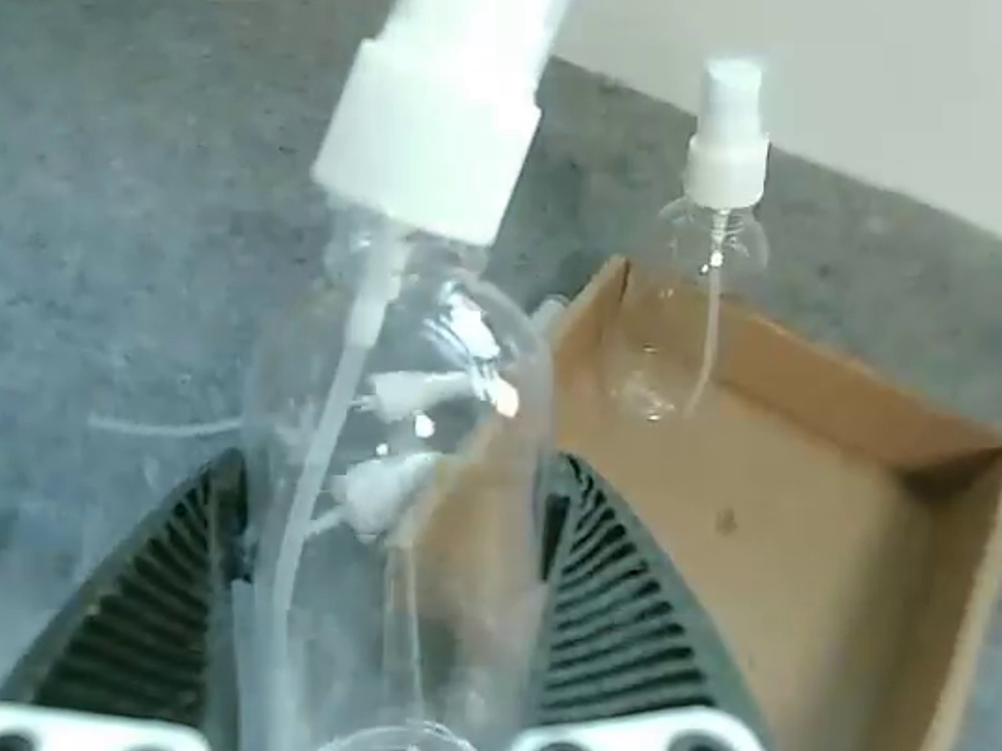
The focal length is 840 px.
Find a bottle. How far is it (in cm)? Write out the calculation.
Position in the image: (706, 246)
Edge pixels: (654, 223), (766, 267)
Size in pixels = √((766 - 654)² + (267 - 223)²) = 120 px
Actual size ≈ 3.9 cm
Depth = focal length · actual size / size in pixels = 840 · 3.9 / 120 = 27.3 cm
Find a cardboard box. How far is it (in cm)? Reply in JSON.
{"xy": [822, 505], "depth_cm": 30.6}
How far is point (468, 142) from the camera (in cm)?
10.6
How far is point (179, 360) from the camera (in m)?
0.349
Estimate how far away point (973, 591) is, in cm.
24.8
